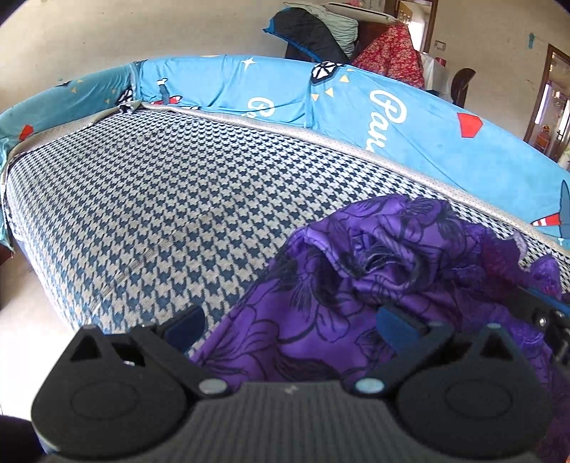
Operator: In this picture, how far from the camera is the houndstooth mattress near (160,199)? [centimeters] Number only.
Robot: 34.8
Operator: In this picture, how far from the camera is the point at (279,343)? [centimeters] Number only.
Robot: 19.9
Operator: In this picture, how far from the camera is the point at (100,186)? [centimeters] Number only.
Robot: 36.0
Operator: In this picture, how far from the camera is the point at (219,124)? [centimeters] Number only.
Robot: 57.6
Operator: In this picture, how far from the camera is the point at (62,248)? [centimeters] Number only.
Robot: 25.7
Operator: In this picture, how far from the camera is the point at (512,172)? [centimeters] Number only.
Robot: 38.3
